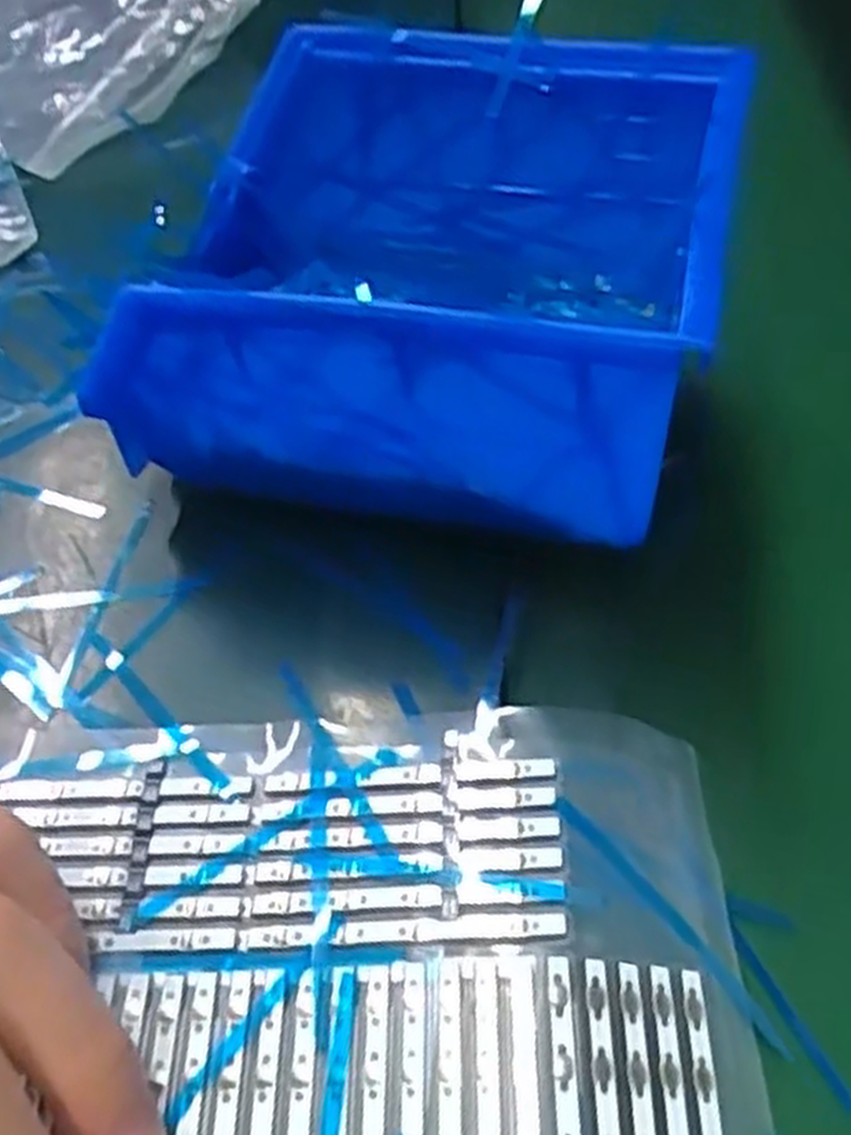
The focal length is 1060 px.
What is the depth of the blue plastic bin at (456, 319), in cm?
26.4
